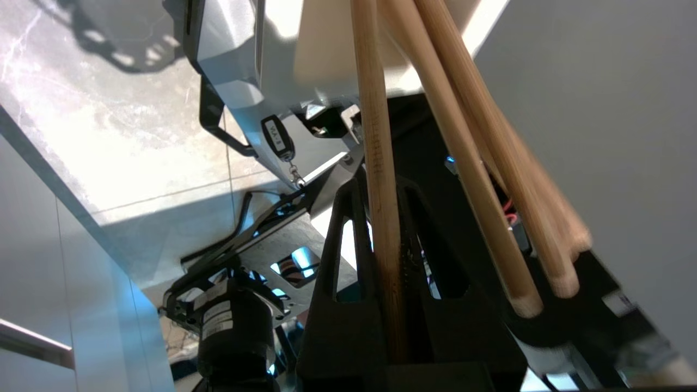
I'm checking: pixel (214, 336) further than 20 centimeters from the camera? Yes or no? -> yes
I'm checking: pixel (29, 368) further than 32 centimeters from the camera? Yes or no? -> yes
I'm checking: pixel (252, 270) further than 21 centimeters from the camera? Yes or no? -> yes
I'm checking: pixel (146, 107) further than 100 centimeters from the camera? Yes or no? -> no
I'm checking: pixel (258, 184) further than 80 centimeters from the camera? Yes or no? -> yes
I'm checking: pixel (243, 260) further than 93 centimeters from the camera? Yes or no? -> no
